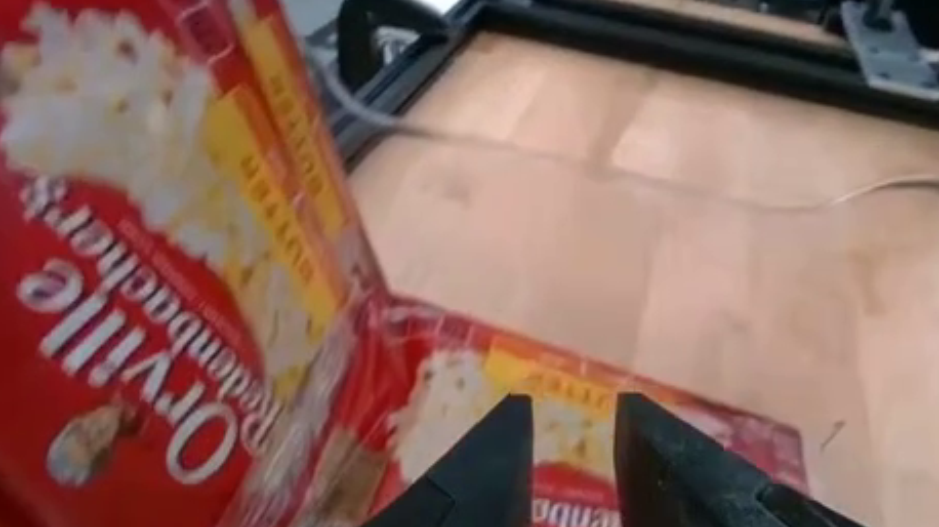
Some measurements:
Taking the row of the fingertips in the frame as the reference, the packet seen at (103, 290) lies above it.
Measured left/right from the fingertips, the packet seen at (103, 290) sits 83 millimeters to the left.
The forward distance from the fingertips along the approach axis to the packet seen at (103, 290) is 14 millimeters.
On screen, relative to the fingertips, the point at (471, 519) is lower.
